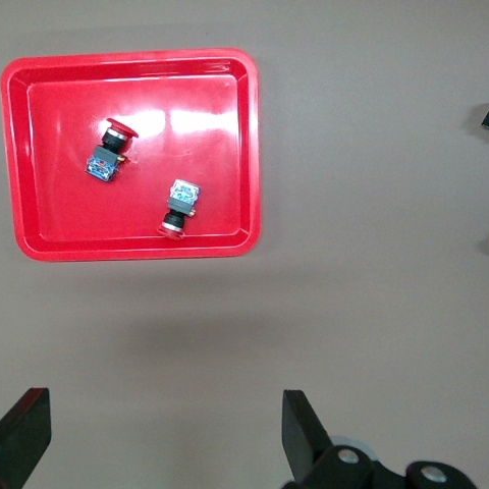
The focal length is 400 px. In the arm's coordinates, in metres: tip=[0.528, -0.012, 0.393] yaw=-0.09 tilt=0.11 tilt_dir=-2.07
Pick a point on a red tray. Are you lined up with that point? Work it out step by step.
Red tray: pixel (187, 101)
Going straight down, the gripper lands at: (197, 241)
Gap right in the picture ≈ -0.010 m
Gap up in the picture ≈ 0.188 m
Picture right, in the arm's axes = (cos(yaw), sin(yaw)) = (cos(-0.09), sin(-0.09)) = (0.996, -0.090)
Picture up, in the arm's axes = (-sin(yaw), cos(yaw)) = (0.090, 0.996)
Move = gap right × picture right + gap up × picture up = -0.010 × (0.996, -0.090) + 0.188 × (0.090, 0.996) = (0.007, 0.188) m
Goal = tip + move = (0.528, -0.012) + (0.007, 0.188) = (0.535, 0.176) m
Length of the move = √(0.007² + 0.188²) = 0.188 m
Lined up (within 0.02 m)? 0.188 ≥ 0.02, so no
